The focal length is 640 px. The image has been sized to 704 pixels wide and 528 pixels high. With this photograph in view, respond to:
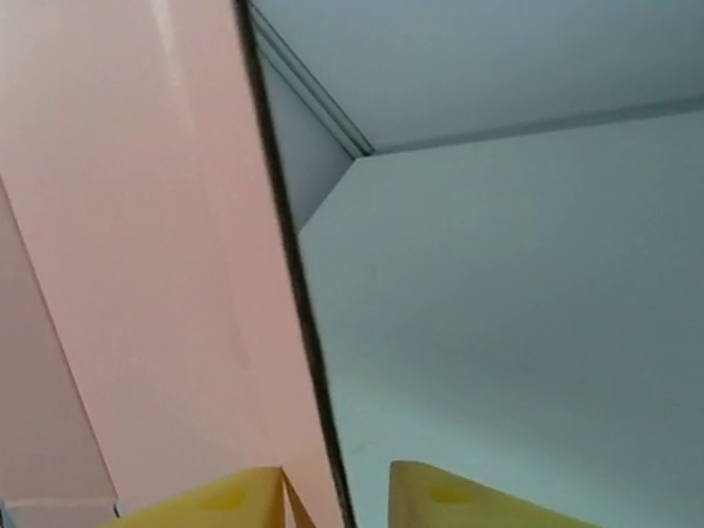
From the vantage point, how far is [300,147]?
93.1cm

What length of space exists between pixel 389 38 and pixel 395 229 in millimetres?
221

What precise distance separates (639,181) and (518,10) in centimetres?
19.6

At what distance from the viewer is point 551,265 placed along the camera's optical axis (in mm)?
526

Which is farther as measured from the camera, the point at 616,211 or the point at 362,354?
the point at 362,354

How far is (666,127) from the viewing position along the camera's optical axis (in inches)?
21.58

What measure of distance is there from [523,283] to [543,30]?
0.800 ft

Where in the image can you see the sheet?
(91, 178)

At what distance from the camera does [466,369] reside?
508 millimetres

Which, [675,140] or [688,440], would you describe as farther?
[675,140]

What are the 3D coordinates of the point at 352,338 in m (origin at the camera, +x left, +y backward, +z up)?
(0.000, -0.638, -0.073)

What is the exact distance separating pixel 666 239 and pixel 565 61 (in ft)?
0.74

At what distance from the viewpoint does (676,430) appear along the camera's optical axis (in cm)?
37.1

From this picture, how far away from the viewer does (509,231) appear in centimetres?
59.3

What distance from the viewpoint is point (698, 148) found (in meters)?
0.51

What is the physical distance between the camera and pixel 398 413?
52.3cm

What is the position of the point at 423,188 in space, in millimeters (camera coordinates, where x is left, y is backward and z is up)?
(-82, -750, 88)

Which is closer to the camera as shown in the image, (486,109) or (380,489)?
(380,489)
